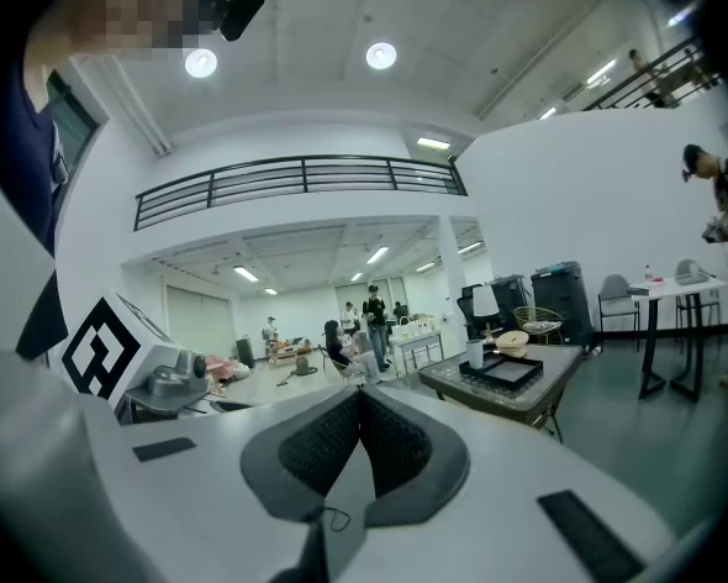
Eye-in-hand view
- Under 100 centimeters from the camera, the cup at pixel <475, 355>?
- yes
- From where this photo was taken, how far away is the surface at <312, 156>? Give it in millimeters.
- It's about 2688 millimeters away.
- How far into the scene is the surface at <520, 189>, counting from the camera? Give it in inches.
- I'd say 88 inches.
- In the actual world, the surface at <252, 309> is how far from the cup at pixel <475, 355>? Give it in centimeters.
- Approximately 630 centimeters.
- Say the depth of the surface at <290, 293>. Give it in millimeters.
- Approximately 5828 millimeters.
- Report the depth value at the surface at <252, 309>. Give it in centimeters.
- 549 centimeters, roughly.
